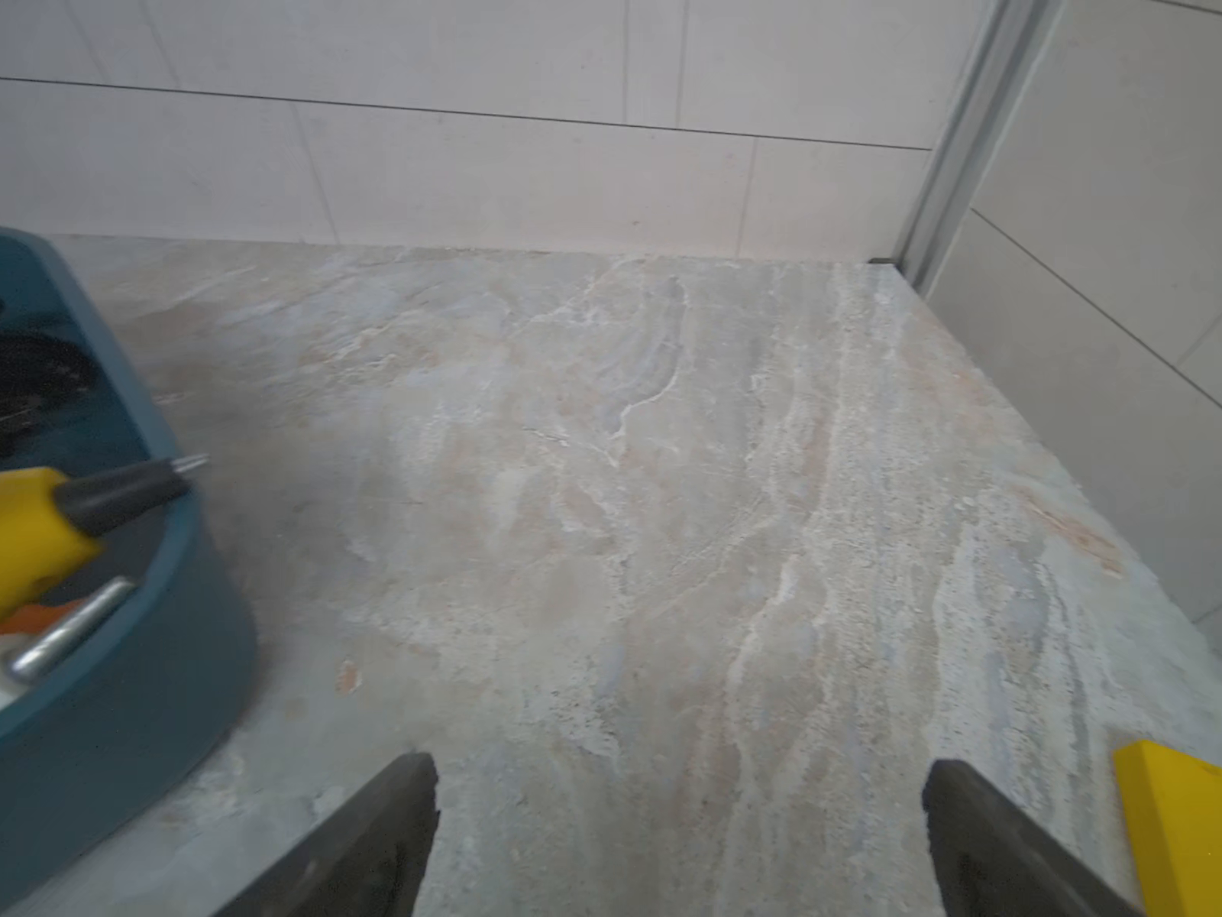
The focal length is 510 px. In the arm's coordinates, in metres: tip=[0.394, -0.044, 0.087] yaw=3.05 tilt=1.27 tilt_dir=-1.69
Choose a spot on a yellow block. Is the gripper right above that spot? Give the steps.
Yellow block: at (1207, 873)
Going straight down, the gripper lands at: (659, 876)
Error right in the image: about 0.160 m
Error up in the image: about 0.002 m
Image right, in the arm's axes = (cos(yaw), sin(yaw)) = (cos(3.05), sin(3.05)) = (-0.996, 0.091)
Image up, in the arm's axes = (-sin(yaw), cos(yaw)) = (-0.091, -0.996)
Move = error right * image right + error up * image up = 0.160 * (-0.996, 0.091) + 0.002 * (-0.091, -0.996) = (-0.160, 0.013) m
Goal = tip + move = (0.394, -0.044) + (-0.160, 0.013) = (0.234, -0.031) m
Length of the move = sqrt((-0.160)^2 + 0.013^2) = 0.161 m
Lined up (within 0.02 m)? 0.161 >= 0.02, so no
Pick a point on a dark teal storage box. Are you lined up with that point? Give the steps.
Dark teal storage box: at (86, 750)
Going straight down, the gripper lands at: (659, 876)
Error right in the image: about -0.131 m
Error up in the image: about 0.010 m
Image right, in the arm's axes = (cos(yaw), sin(yaw)) = (cos(3.05), sin(3.05)) = (-0.996, 0.091)
Image up, in the arm's axes = (-sin(yaw), cos(yaw)) = (-0.091, -0.996)
Move = error right * image right + error up * image up = -0.131 * (-0.996, 0.091) + 0.010 * (-0.091, -0.996) = (0.130, -0.022) m
Goal = tip + move = (0.394, -0.044) + (0.130, -0.022) = (0.524, -0.066) m
Length of the move = sqrt(0.130^2 + (-0.022)^2) = 0.132 m
Lined up (within 0.02 m)? 0.132 >= 0.02, so no
